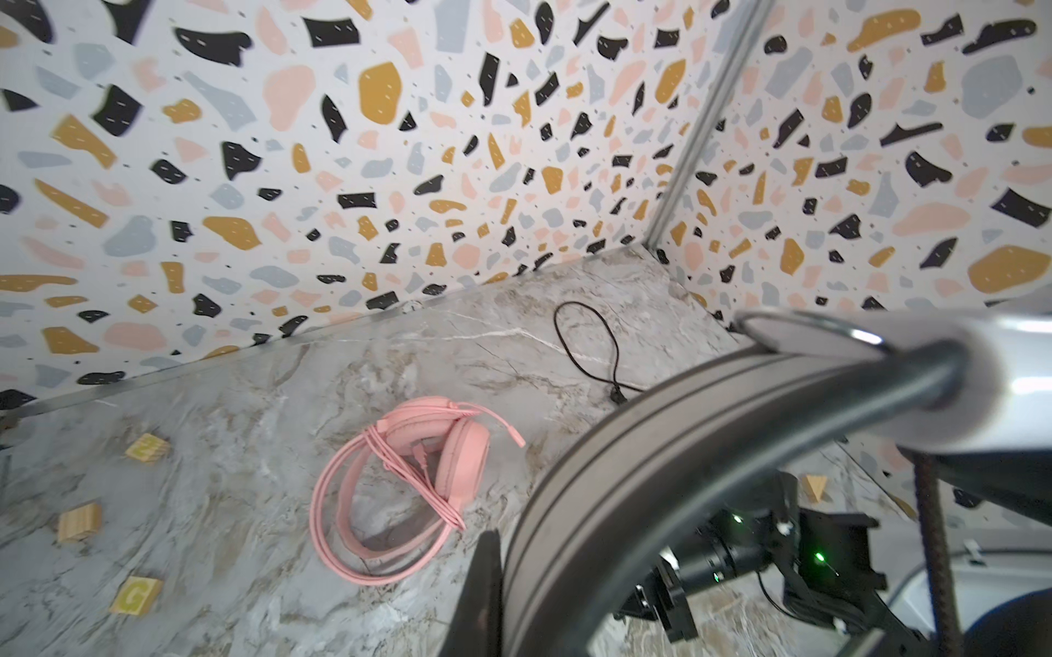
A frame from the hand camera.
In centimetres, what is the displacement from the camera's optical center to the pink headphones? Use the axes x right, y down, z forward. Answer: -11.8, 8.6, 46.4
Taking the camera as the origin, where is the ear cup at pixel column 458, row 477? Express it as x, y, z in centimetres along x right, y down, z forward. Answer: -7.2, 14.6, 43.6
